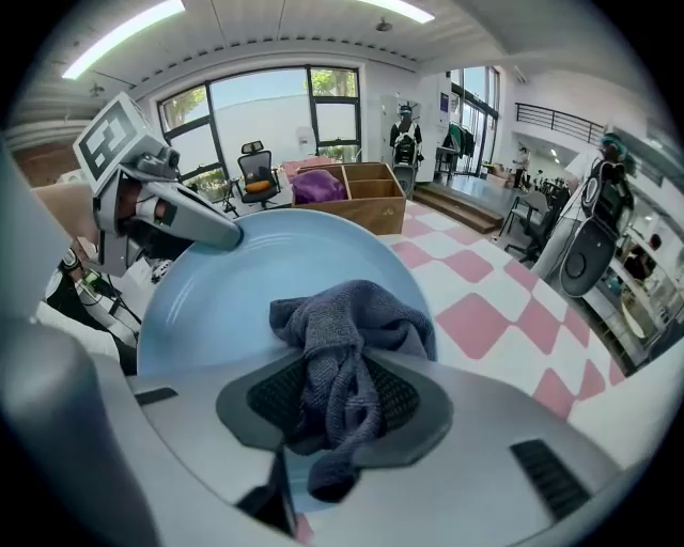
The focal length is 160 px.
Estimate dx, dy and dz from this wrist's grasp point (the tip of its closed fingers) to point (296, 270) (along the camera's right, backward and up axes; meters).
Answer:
(-0.036, -0.055, 0.051)

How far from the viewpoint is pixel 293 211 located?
0.158 m

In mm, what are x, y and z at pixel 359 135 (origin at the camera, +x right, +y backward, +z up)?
(402, -2623, 2633)

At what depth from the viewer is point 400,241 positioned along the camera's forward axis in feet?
0.895

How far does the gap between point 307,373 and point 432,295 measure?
0.167 metres

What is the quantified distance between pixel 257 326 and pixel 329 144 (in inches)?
136.96

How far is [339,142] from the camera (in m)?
2.650

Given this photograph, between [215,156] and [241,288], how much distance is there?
339.3cm

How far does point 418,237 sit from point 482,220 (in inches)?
104.36

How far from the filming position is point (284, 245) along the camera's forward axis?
16.5cm

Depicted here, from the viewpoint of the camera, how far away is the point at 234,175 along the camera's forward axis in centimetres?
232.5

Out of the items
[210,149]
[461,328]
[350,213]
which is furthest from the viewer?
[210,149]

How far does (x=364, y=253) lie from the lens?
0.144 meters

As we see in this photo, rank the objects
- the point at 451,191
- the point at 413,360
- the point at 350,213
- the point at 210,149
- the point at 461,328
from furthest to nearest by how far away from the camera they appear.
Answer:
1. the point at 451,191
2. the point at 210,149
3. the point at 350,213
4. the point at 461,328
5. the point at 413,360

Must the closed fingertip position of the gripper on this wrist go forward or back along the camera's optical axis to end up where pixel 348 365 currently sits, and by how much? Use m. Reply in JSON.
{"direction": "back", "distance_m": 0.028}

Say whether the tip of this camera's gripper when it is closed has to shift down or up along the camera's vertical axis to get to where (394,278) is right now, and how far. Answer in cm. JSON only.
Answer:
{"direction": "up", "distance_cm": 4.5}

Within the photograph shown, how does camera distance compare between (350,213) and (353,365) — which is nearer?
(353,365)

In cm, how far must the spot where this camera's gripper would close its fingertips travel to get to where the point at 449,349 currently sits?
11.6

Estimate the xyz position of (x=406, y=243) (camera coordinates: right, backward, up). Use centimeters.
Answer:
(11.8, -27.0, 4.6)

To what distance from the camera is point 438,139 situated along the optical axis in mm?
2626

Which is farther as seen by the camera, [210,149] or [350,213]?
[210,149]

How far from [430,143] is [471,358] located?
12.863ft

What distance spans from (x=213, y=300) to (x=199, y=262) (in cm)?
4.3

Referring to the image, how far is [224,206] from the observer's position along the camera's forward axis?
2045 mm

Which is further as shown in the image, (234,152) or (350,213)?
(234,152)

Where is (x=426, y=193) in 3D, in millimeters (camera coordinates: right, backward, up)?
(1662, -2682, 1429)

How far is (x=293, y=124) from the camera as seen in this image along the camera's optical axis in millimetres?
2173
